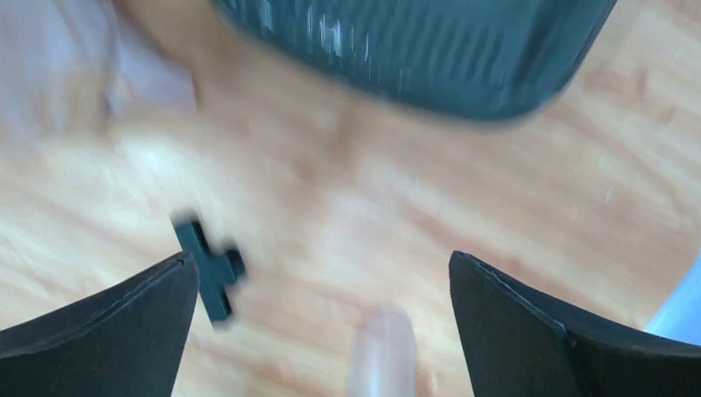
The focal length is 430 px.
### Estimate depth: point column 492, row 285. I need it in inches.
4.4 inches

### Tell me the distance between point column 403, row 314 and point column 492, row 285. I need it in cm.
28.7 centimeters

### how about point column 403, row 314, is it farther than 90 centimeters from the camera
no

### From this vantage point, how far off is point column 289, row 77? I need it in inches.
13.2 inches

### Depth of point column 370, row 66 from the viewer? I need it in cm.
26.8 centimeters

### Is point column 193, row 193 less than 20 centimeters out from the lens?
no

